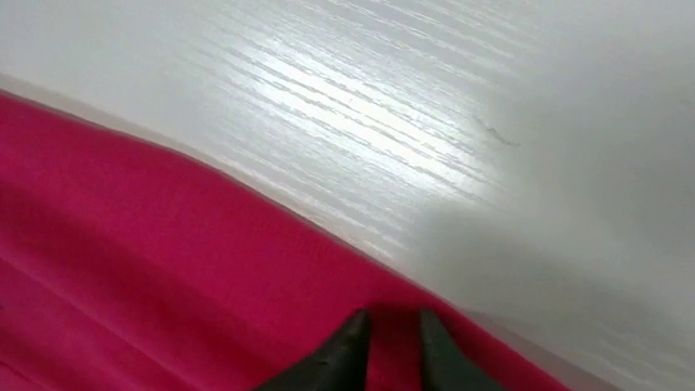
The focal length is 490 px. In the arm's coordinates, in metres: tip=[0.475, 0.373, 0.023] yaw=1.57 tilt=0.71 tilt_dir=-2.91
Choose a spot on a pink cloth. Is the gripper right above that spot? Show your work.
Pink cloth: pixel (157, 282)
Where the gripper would land: (393, 320)
Error right in the image ≈ -0.076 m
Error up in the image ≈ 0.010 m
Image right, in the arm's axes = (cos(yaw), sin(yaw)) = (cos(1.57), sin(1.57)) = (0.001, 1.000)
Image up, in the arm's axes = (-sin(yaw), cos(yaw)) = (-1.000, 0.001)
Move = error right × image right + error up × image up = -0.076 × (0.001, 1.000) + 0.010 × (-1.000, 0.001) = (-0.010, -0.076) m
Target = tip + move = (0.475, 0.373) + (-0.010, -0.076) = (0.465, 0.297) m
Length of the move = √((-0.010)² + (-0.076)²) = 0.077 m
Lined up (within 0.02 m)? 0.077 ≥ 0.02, so no
